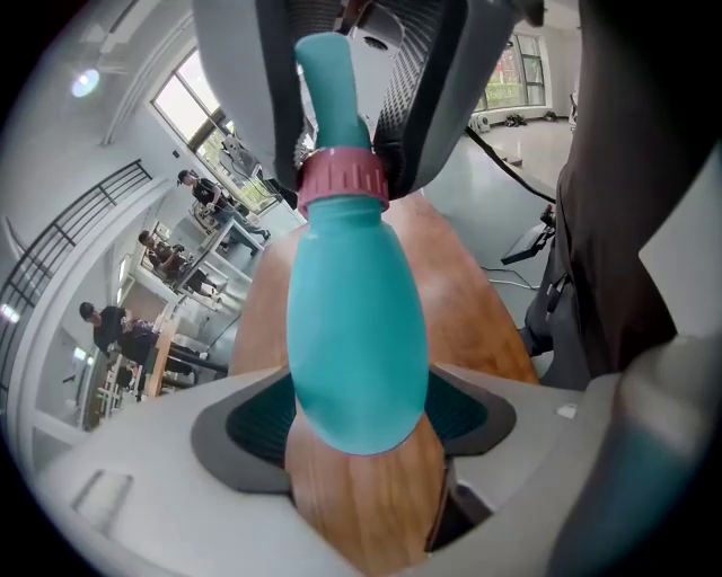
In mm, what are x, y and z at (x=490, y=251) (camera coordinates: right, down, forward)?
(1002, -244, 1119)

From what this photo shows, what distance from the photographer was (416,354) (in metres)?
0.09

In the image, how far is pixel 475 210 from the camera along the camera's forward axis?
1390 millimetres

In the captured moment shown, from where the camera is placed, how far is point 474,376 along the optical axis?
0.08m

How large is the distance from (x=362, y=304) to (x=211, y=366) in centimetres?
205.6

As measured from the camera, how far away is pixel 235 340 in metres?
0.41

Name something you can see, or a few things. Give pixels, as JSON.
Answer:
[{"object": "pink collar", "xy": [345, 175]}]

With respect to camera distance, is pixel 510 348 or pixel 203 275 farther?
pixel 203 275

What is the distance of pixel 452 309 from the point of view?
227 millimetres

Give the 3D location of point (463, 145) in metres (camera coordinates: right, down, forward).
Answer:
(1.818, -2.441, 2.246)

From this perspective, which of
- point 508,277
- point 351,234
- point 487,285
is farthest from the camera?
point 508,277

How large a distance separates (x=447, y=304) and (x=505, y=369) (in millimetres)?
117

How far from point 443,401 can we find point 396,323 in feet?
0.20

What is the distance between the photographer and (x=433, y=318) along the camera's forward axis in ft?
0.76

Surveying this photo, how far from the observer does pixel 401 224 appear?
1.225 ft

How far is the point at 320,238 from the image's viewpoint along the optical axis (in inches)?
2.96

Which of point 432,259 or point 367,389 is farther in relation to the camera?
point 432,259

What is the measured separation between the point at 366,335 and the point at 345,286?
2.4cm
